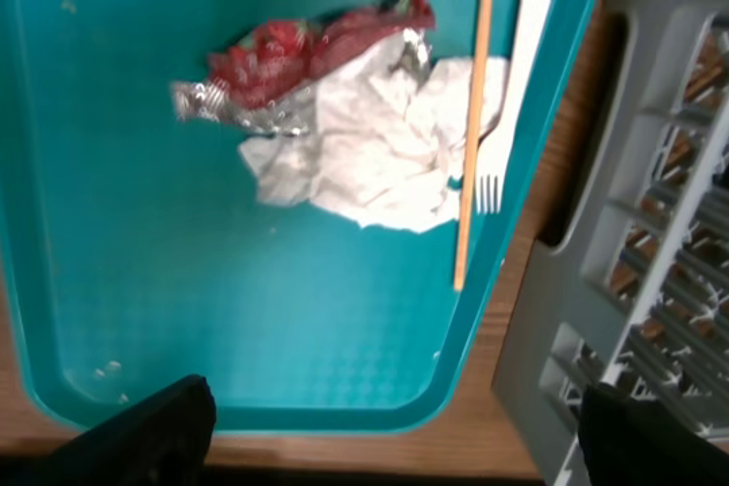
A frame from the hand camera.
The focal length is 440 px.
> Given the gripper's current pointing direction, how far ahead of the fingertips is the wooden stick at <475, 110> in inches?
~7.8 inches.
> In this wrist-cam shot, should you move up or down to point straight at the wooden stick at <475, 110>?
Up.
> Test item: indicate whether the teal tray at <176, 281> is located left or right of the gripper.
Left.
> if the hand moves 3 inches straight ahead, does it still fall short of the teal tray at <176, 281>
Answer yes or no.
Yes.
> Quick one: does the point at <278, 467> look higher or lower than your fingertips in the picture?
Lower.
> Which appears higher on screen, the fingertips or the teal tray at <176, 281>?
The teal tray at <176, 281>.
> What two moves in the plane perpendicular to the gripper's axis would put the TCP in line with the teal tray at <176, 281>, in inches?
Left by 5.6 inches, down by 2.9 inches.
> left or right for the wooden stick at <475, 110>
Right.
